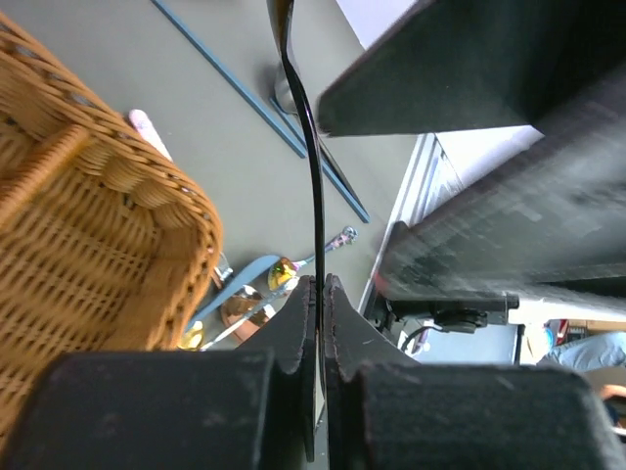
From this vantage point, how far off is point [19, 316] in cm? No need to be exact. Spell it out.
Twenty-one centimetres

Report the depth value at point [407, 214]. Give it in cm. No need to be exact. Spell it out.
Fifty-five centimetres

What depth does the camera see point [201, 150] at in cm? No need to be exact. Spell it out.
Thirty-one centimetres

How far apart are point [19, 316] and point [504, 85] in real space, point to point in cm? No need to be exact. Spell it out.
Twenty-six centimetres

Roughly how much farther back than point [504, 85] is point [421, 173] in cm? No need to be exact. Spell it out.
Forty-eight centimetres

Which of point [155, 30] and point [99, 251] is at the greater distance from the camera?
Point [155, 30]

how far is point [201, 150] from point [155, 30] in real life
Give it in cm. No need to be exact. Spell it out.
Ten centimetres

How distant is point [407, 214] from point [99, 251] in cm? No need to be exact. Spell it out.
Forty-one centimetres

